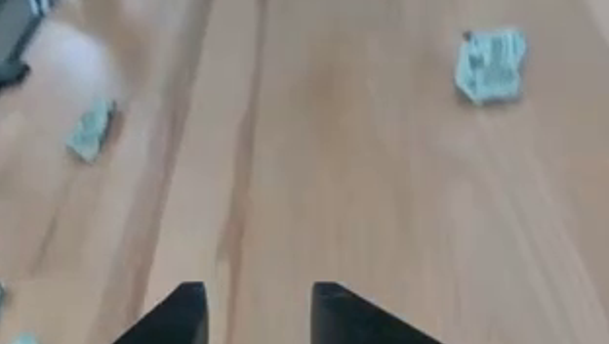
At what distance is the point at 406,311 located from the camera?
0.263 metres

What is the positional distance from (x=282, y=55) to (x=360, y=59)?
0.055 m

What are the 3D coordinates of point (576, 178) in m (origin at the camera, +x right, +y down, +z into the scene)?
(0.114, 0.004, 0.295)

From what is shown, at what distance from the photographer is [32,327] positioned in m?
0.298

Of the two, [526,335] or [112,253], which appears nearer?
[526,335]

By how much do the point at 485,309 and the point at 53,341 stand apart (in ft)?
0.638

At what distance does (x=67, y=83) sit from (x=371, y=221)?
292 millimetres

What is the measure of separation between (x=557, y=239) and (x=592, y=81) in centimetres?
10.3

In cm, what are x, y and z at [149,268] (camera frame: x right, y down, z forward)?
(-7.9, 4.9, 31.0)

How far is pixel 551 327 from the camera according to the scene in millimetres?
245

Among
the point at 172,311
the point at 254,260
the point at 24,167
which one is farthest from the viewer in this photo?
the point at 24,167

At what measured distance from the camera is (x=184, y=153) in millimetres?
373

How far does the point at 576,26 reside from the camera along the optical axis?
1.225ft

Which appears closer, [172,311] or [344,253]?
[172,311]

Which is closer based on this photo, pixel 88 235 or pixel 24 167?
pixel 88 235

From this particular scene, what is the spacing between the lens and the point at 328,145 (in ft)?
1.138

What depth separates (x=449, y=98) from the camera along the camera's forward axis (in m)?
0.353

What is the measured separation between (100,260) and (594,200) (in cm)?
23.1

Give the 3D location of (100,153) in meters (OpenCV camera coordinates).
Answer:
(-0.132, -0.012, 0.394)

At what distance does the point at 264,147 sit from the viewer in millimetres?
358

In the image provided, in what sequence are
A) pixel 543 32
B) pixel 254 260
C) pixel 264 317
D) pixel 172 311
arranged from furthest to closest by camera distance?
pixel 543 32 → pixel 254 260 → pixel 264 317 → pixel 172 311

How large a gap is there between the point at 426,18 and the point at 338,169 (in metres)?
0.137

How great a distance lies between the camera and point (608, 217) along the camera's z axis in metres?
0.276
